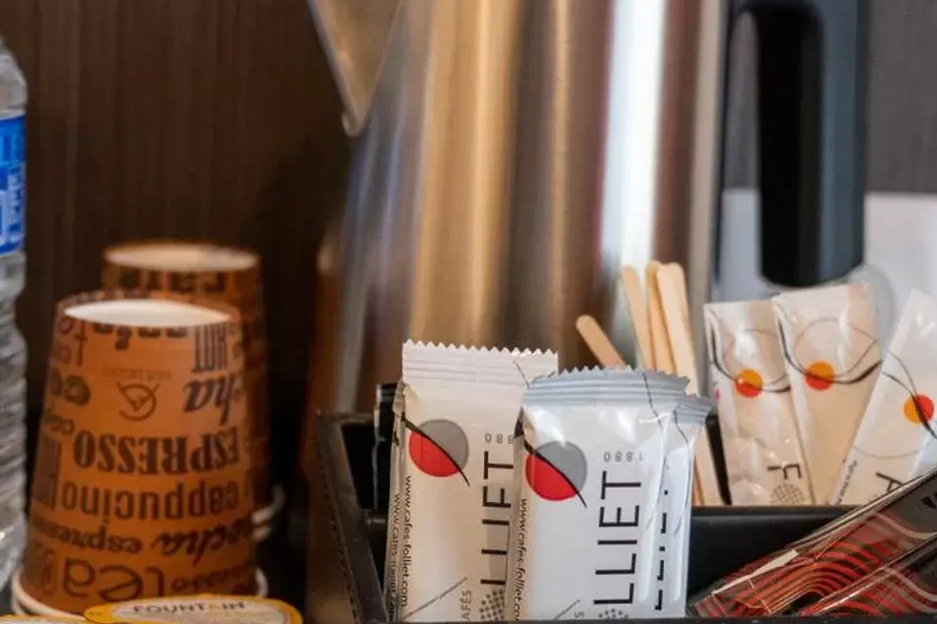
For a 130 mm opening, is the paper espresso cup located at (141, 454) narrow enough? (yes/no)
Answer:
Yes
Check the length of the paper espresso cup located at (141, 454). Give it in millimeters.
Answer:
88 mm
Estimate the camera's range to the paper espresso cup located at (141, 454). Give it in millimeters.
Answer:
770 mm
